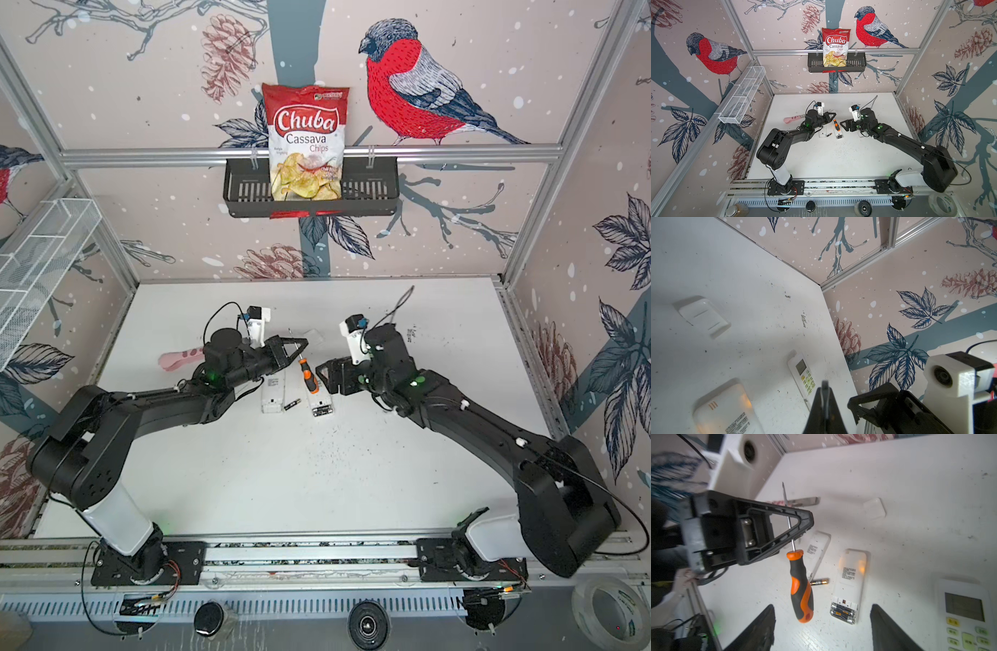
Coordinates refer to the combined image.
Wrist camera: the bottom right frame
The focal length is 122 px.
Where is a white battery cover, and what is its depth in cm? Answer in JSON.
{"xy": [874, 509], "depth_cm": 29.0}
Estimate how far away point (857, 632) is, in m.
0.216
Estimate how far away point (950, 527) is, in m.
0.216
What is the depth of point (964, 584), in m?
0.171
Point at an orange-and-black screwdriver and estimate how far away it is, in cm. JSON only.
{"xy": [802, 587], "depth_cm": 13.7}
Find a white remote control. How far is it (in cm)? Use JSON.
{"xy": [850, 582], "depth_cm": 23.7}
